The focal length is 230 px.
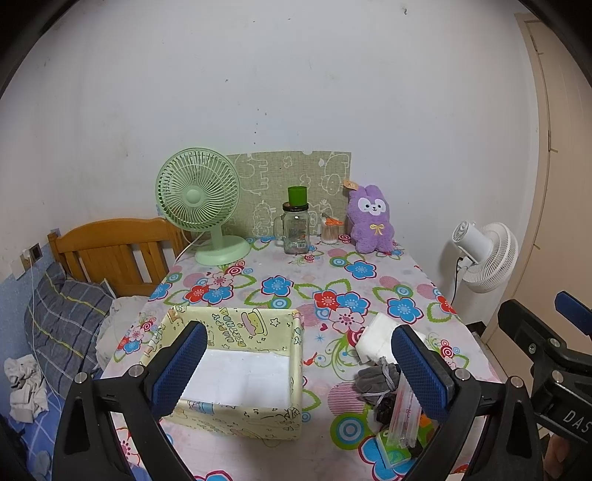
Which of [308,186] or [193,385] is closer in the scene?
[193,385]

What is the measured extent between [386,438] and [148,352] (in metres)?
0.311

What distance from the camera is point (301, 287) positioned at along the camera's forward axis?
514 millimetres

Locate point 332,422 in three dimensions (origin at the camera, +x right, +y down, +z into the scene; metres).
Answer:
(0.045, 0.214, 0.240)

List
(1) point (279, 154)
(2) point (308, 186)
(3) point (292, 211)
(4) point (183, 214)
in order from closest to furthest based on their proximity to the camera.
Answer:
(4) point (183, 214) < (3) point (292, 211) < (1) point (279, 154) < (2) point (308, 186)

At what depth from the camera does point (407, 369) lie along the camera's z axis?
0.088m

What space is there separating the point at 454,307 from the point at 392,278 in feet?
2.699

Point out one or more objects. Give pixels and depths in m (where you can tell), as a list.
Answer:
- yellow cartoon-print fabric box (240, 370): 0.308 m
- green desk fan (202, 203): 0.483 m
- purple plush bunny (371, 219): 0.634 m
- cotton-swab jar (329, 231): 0.693 m
- bed (62, 314)

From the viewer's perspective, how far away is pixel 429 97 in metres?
0.544

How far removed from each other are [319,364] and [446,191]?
2.571 ft

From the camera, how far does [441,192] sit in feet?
2.347

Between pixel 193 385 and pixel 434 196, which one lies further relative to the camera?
pixel 434 196

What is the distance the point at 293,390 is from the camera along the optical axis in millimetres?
197

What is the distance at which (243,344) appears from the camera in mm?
324

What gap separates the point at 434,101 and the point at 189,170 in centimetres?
81.3

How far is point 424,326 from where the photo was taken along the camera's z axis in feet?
1.247

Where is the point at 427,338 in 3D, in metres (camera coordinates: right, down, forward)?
(0.237, 0.147, 0.352)

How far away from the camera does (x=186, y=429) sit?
0.216m
